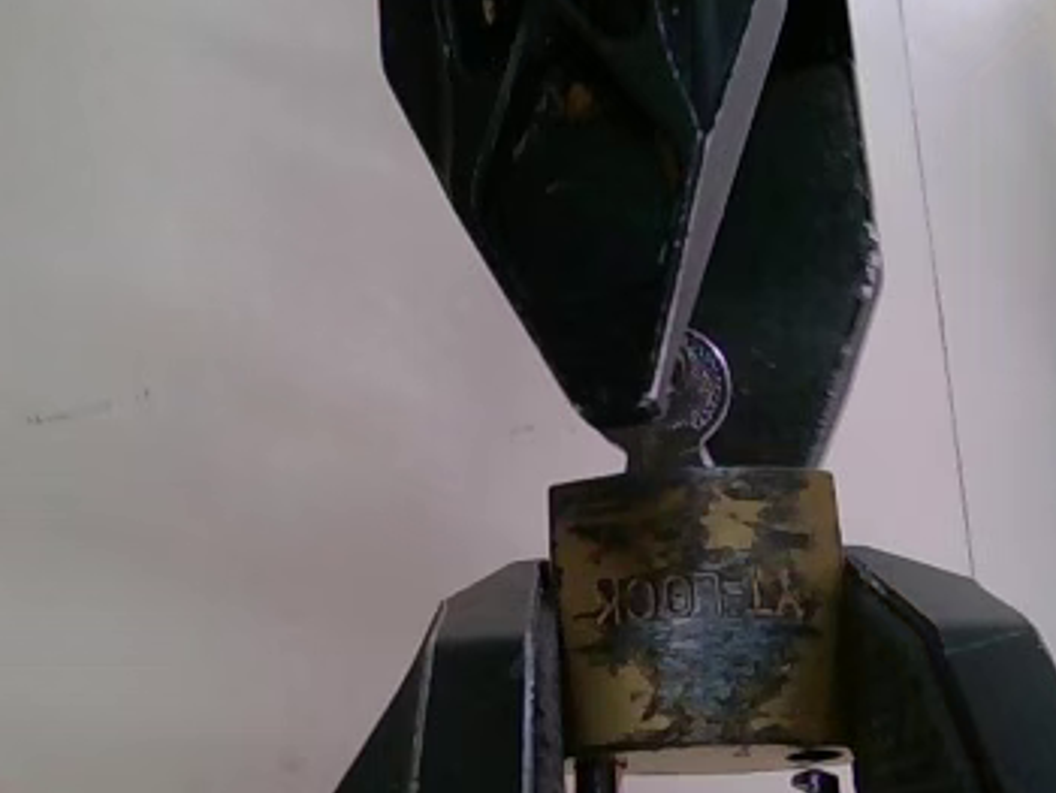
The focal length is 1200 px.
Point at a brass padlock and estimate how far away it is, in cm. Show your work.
Location: (695, 625)
Endpoints: (693, 471), (706, 743)
Span in the image = √((706 - 693)² + (743 - 471)²) = 272 px
Physical span ≈ 2.1 cm
Depth = focal length · physical span / span in the image = 1200 · 2.1 / 272 = 9.3 cm
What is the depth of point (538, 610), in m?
0.089
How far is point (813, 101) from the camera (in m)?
0.118
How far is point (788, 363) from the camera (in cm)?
11.4
